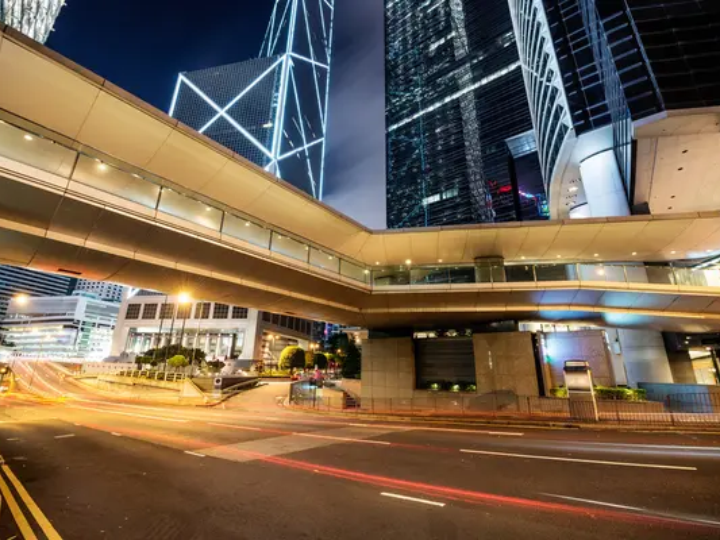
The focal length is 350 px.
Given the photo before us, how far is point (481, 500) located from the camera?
22.3ft

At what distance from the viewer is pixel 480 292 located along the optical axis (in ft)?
69.7

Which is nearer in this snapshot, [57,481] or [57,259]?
[57,481]

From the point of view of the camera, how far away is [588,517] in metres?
5.95

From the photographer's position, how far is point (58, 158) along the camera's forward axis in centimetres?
1068

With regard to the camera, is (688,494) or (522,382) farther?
(522,382)

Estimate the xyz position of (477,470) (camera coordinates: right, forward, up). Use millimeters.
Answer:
(2970, 8991, -5095)

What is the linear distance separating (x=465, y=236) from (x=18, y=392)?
59330 mm

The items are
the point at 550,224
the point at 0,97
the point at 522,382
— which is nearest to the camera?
the point at 0,97

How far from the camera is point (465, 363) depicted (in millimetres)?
27231

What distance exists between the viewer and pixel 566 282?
20123 millimetres

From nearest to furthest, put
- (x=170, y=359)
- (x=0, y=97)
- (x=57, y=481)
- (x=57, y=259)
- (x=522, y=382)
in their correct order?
(x=57, y=481)
(x=0, y=97)
(x=57, y=259)
(x=522, y=382)
(x=170, y=359)

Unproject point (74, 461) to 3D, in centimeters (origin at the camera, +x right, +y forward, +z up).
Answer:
(-839, 1012, -563)

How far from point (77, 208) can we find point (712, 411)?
1262 inches

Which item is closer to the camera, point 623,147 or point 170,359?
point 623,147

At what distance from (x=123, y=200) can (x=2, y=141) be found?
323 cm

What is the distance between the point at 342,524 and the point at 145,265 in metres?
13.5

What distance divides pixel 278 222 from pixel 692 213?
71.2 ft

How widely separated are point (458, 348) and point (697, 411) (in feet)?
45.7

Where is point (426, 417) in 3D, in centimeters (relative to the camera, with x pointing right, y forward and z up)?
(392, 2107, -884)

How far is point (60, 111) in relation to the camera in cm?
1130

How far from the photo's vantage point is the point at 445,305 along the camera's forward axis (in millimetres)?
23135

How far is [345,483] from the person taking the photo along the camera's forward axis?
7.85m
